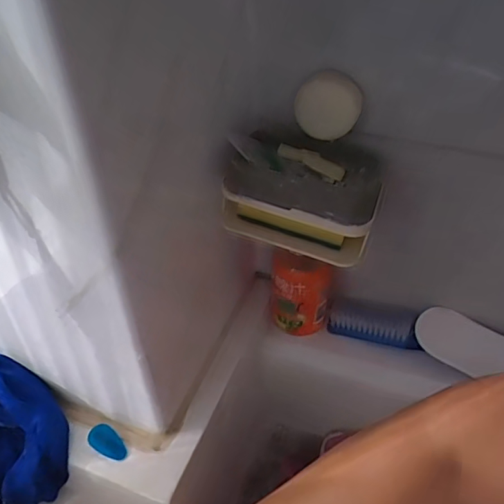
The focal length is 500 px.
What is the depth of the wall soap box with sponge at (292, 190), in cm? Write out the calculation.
Edges: (225, 170), (375, 218)
Actual size ≈ 13.8 cm
Apparent size = √((375 − 225)² + (218 − 170)²) = 157 px
Depth = focal length × actual size / apparent size = 500 × 13.8 / 157 = 43.9 cm
